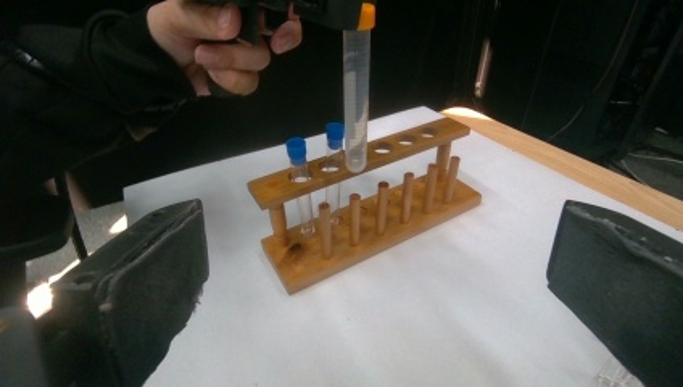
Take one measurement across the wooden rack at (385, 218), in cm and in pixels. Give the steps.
True size ≈ 20.9 cm
Edges: (262, 240), (457, 171)
Size in pixels = sqrt((457 - 262)^2 + (240 - 171)^2) = 207 px
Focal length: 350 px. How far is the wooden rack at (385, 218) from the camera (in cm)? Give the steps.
Depth = focal length * true size / size in pixels = 350 * 20.9 / 207 = 35.3 cm
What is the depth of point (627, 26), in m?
1.128
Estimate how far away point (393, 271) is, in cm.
32.7
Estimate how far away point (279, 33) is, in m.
0.242
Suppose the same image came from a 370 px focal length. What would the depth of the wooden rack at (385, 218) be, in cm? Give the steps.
Depth = focal length * true size / size in pixels = 370 * 20.9 / 207 = 37.4 cm
